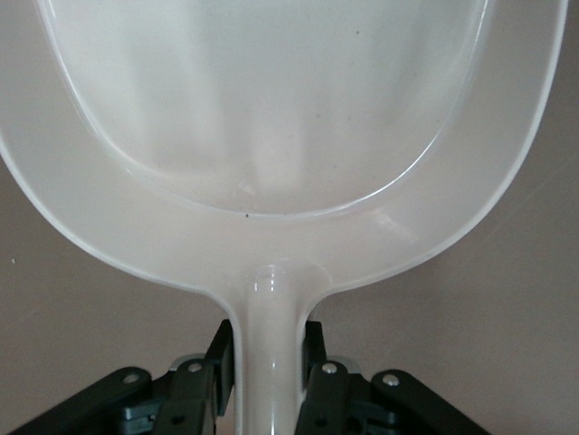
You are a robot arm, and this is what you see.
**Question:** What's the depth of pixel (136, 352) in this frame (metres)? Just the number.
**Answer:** 0.221

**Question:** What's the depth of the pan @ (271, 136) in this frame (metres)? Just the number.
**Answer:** 0.176

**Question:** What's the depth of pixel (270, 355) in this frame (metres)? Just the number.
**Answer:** 0.145

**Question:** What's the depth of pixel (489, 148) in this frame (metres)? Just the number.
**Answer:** 0.144

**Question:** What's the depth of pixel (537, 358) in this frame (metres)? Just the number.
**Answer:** 0.222

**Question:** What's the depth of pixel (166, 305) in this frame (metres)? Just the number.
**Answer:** 0.211

